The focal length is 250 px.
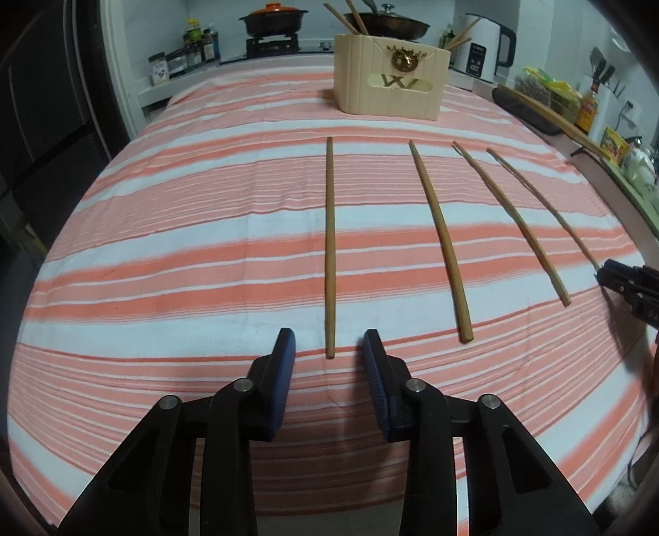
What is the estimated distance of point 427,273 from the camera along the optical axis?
15.0 cm

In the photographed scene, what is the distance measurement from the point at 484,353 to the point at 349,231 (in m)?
0.115

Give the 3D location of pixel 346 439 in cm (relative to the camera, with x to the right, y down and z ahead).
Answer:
(0.9, 7.4, 9.5)

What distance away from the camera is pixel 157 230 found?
173 mm

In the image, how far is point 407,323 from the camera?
13.1 cm

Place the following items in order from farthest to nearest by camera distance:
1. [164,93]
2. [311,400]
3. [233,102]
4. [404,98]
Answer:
[164,93]
[233,102]
[404,98]
[311,400]

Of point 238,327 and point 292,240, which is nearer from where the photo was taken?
point 238,327

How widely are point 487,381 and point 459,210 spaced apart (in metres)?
0.138

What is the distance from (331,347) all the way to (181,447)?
0.281ft

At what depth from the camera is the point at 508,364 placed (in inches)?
4.39

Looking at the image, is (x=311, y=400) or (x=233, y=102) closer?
(x=311, y=400)

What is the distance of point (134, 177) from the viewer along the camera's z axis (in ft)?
0.749

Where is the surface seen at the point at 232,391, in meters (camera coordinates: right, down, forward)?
(-0.031, 0.039, 0.073)

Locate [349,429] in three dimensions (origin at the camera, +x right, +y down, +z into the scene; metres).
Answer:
(0.010, 0.070, 0.098)

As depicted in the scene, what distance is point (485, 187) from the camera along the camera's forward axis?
0.212 meters

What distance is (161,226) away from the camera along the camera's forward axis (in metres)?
0.176

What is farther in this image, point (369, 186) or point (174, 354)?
point (369, 186)

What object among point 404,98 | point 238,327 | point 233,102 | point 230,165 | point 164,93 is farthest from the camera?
point 164,93

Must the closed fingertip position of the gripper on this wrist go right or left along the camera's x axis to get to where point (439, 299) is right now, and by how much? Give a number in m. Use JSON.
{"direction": "right", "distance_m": 0.066}

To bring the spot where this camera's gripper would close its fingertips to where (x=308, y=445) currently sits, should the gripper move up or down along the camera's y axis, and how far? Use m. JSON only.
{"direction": "down", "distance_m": 0.042}

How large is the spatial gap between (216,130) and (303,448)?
0.360 m

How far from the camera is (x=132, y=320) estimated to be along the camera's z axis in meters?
0.126

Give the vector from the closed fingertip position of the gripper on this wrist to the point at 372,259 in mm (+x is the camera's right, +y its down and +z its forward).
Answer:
(28, -43, 25)

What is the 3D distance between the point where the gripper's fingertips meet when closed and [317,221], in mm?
84

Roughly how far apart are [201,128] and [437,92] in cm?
35.1

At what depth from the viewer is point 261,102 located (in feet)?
1.165

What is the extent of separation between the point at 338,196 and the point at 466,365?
14.9cm
